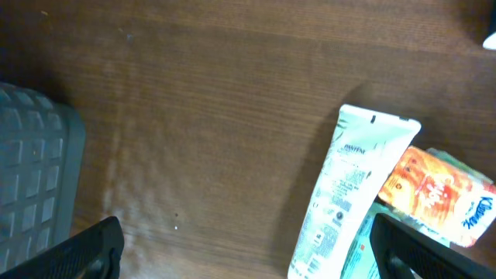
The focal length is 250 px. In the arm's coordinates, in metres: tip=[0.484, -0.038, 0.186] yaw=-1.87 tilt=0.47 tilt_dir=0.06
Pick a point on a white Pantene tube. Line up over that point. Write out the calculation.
White Pantene tube: pixel (374, 134)
Spot straight below the gripper: (277, 167)
Gap right in the image ≈ 0.091 m
Gap up in the image ≈ 0.038 m
Image right, in the arm's axes = (cos(yaw), sin(yaw)) = (cos(-1.87), sin(-1.87)) = (-0.295, -0.956)
Image up, in the arm's axes = (-sin(yaw), cos(yaw)) = (0.956, -0.295)
Move = gap right · image right + gap up · image up = 0.091 · (-0.295, -0.956) + 0.038 · (0.956, -0.295) = (0.009, -0.098) m
Target = tip + move = (0.484, -0.038) + (0.009, -0.098) = (0.493, -0.136) m
Distance to move = √(0.009² + (-0.098)²) = 0.098 m
Lined up already (within 0.02 m)? 0.098 ≥ 0.02, so no
